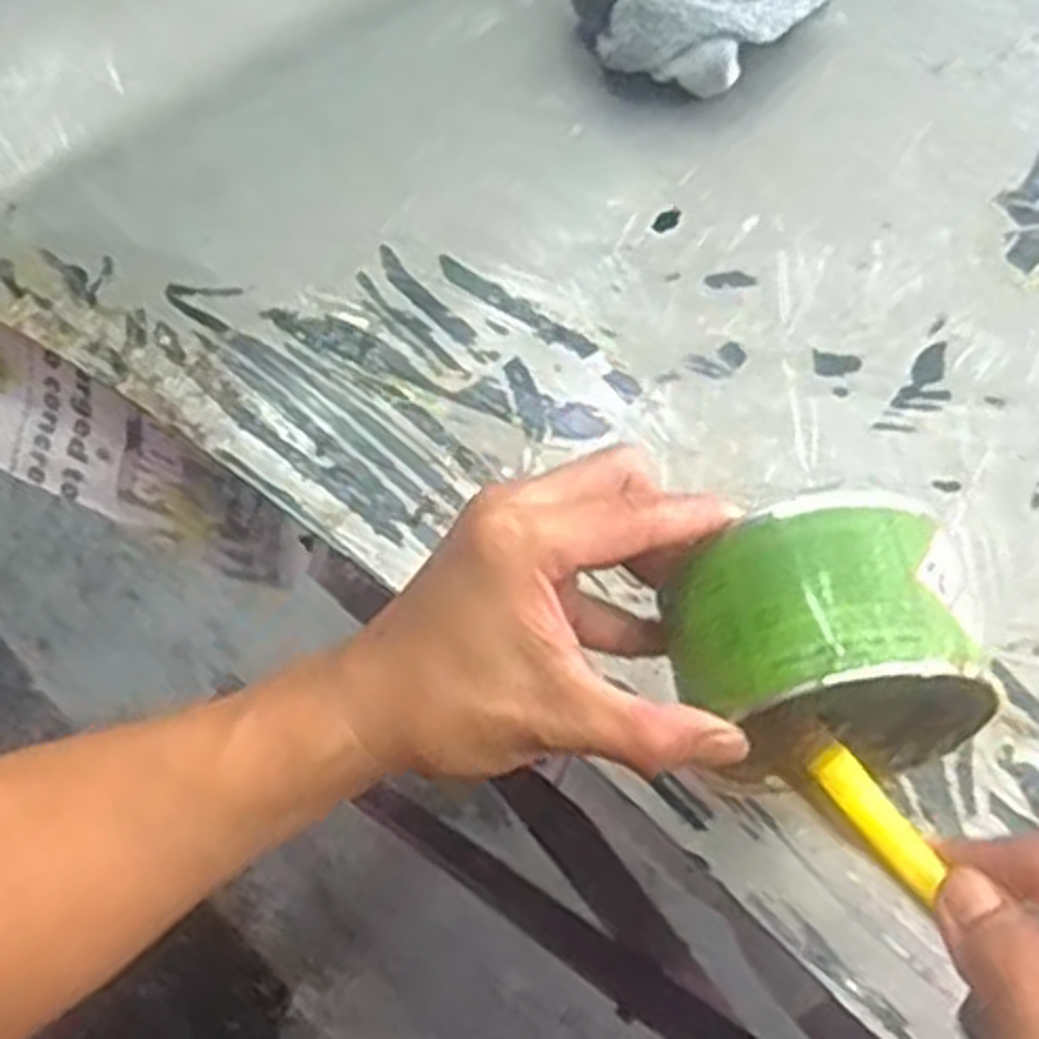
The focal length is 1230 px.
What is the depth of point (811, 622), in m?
0.368
